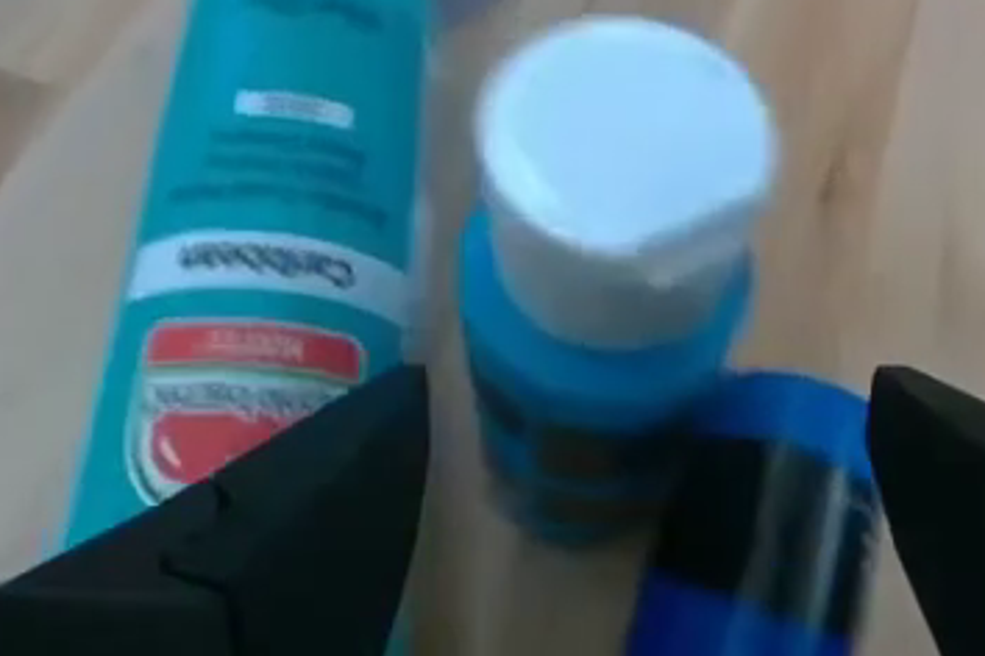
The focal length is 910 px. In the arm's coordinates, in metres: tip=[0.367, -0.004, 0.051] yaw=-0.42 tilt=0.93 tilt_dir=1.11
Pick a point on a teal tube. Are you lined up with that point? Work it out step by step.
Teal tube: pixel (262, 296)
Where the gripper would land if lowered vertically: (670, 394)
Error right in the picture ≈ -0.055 m
Error up in the picture ≈ 0.018 m
Picture right, in the arm's axes = (cos(yaw), sin(yaw)) = (cos(-0.42), sin(-0.42)) = (0.913, -0.408)
Picture up, in the arm's axes = (-sin(yaw), cos(yaw)) = (0.408, 0.913)
Move = error right * picture right + error up * picture up = -0.055 * (0.913, -0.408) + 0.018 * (0.408, 0.913) = (-0.043, 0.039) m
New position = tip + move = (0.367, -0.004) + (-0.043, 0.039) = (0.324, 0.035) m
Length of the move = sqrt((-0.043)^2 + 0.039^2) = 0.058 m
Lined up (within 0.02 m)? 0.058 >= 0.02, so no
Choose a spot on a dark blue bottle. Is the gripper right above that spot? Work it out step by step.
Dark blue bottle: pixel (744, 560)
Where the gripper would land if lowered vertically: (670, 394)
Error right in the picture ≈ 0.014 m
Error up in the picture ≈ -0.012 m
Picture right, in the arm's axes = (cos(yaw), sin(yaw)) = (cos(-0.42), sin(-0.42)) = (0.913, -0.408)
Picture up, in the arm's axes = (-sin(yaw), cos(yaw)) = (0.408, 0.913)
Move = error right * picture right + error up * picture up = 0.014 * (0.913, -0.408) + (-0.012) * (0.408, 0.913) = (0.008, -0.017) m
New position = tip + move = (0.367, -0.004) + (0.008, -0.017) = (0.375, -0.021) m
Length of the move = sqrt(0.008^2 + (-0.017)^2) = 0.019 m
Lined up (within 0.02 m)? 0.019 < 0.02, so yes
